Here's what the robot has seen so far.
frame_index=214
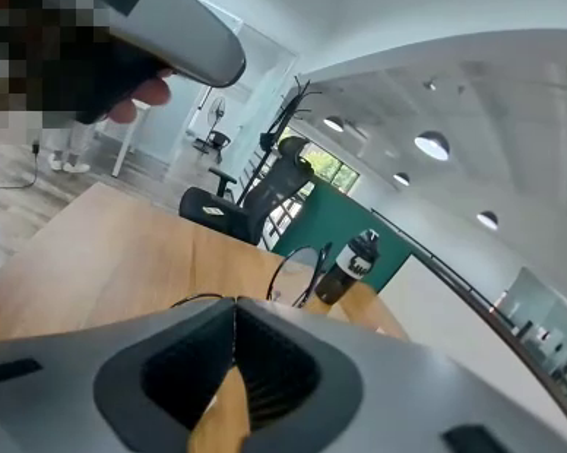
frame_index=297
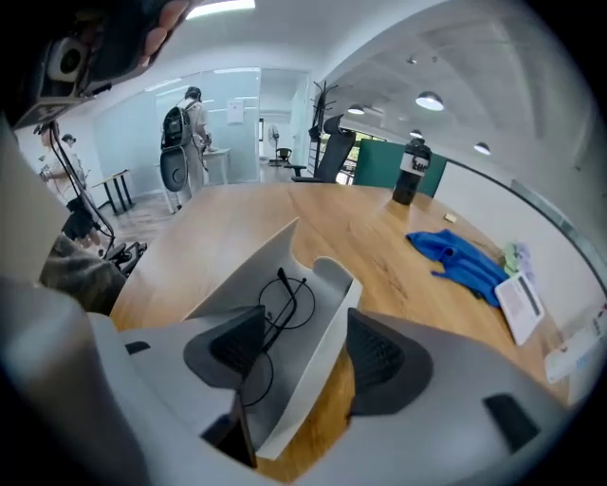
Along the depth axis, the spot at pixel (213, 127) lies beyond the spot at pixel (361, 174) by 3 feet.
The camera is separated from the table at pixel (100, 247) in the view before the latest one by 1 foot.
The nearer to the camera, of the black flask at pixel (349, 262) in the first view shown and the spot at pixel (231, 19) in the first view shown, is the black flask at pixel (349, 262) in the first view shown.
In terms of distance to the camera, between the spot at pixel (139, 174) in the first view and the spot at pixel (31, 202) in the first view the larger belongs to the spot at pixel (139, 174) in the first view.
